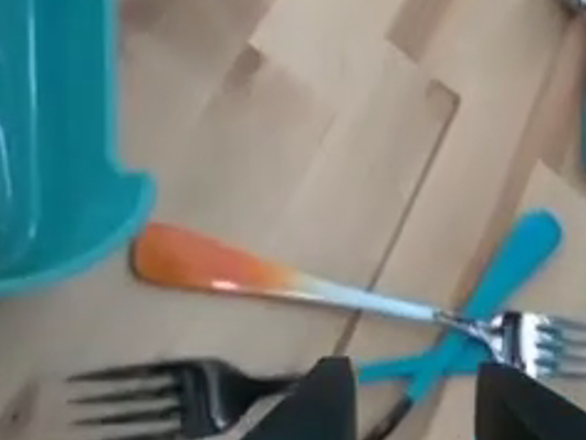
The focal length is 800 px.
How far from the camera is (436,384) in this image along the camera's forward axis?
29.6cm

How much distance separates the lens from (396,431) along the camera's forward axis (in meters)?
0.284

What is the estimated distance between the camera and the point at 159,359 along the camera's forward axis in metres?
0.257

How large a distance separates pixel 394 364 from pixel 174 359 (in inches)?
3.22

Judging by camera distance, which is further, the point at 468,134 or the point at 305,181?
the point at 468,134

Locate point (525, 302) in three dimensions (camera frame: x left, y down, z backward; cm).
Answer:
(-9.6, 3.4, -32.4)

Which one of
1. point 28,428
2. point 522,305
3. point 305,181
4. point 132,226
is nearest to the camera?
point 132,226

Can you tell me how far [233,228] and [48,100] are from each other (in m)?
0.073

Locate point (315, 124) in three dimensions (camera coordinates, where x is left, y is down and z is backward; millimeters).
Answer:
(-9, -36, -307)

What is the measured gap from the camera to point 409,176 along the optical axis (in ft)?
1.044

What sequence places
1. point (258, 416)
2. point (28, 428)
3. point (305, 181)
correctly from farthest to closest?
point (305, 181) → point (258, 416) → point (28, 428)

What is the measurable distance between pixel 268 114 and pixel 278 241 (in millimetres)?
48

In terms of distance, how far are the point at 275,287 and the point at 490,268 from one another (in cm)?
9.5

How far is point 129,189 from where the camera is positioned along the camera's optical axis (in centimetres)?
19.4

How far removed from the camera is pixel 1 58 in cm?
26.2

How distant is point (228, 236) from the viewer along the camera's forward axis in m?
0.279

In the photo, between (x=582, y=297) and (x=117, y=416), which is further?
(x=582, y=297)

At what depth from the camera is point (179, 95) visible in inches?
11.29

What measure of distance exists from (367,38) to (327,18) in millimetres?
18

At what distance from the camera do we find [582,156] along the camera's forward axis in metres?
0.362

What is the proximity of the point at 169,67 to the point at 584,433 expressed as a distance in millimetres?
234

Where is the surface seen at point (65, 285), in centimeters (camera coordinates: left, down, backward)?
(7.0, 2.0, -25.1)

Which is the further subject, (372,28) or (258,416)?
(372,28)
